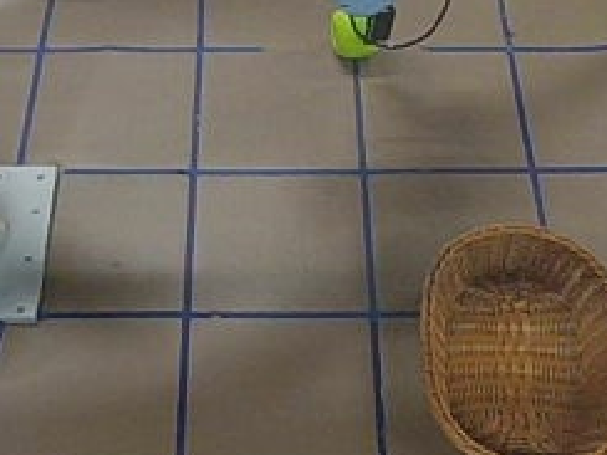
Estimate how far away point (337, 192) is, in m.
1.281
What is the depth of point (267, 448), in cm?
108.7
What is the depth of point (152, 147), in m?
1.321
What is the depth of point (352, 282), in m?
1.202
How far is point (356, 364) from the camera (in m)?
1.144
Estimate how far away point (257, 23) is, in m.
1.449
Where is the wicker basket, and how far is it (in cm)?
(528, 349), 112.8 cm
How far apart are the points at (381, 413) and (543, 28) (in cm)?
73.4
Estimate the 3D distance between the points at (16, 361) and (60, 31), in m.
0.596
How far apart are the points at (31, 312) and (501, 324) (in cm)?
59.8
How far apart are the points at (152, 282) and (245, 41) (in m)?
0.469
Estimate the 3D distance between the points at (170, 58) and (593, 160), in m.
0.645
